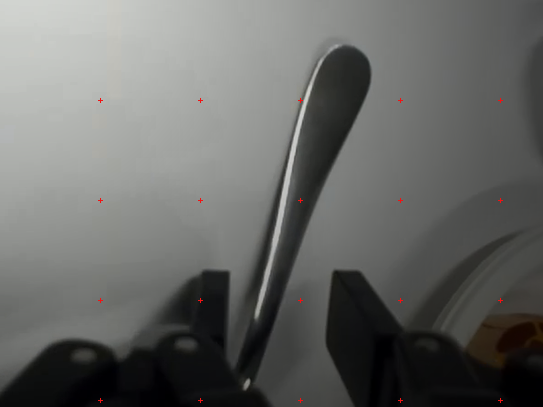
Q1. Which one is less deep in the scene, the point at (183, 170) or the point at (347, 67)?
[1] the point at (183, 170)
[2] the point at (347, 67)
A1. 1

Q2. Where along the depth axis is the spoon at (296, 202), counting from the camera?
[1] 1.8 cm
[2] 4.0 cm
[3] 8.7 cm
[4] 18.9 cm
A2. 4

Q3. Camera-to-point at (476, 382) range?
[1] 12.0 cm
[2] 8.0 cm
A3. 1

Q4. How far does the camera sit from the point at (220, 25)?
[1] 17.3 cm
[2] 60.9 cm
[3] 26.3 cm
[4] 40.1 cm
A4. 1

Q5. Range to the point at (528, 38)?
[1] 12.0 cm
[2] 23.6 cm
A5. 2

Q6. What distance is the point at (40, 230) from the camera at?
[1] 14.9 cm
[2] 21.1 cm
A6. 1

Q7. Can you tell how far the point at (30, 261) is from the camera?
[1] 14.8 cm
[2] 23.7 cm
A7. 1

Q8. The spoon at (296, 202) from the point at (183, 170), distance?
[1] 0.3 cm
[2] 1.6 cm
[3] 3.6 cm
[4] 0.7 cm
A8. 3

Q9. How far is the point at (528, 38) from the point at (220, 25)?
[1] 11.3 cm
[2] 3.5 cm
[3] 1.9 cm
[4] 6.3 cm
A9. 1

